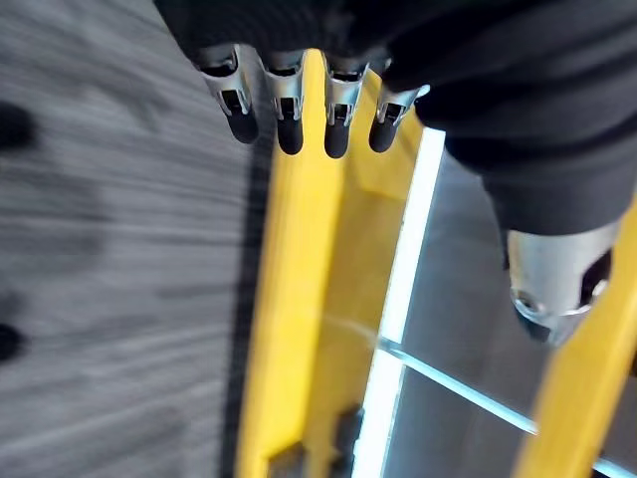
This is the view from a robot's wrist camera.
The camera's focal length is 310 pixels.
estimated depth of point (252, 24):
7.0 cm.
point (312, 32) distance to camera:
7.2 cm.
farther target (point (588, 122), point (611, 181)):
Point (611, 181).
